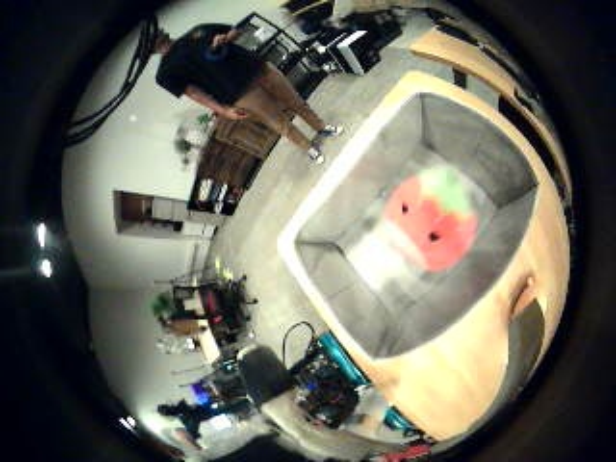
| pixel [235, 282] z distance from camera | 6.9 feet |
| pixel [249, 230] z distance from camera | 6.8 feet |
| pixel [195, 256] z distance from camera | 9.4 feet |
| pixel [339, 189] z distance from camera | 0.7 feet |
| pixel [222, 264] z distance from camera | 8.6 feet |
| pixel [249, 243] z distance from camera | 6.7 feet |
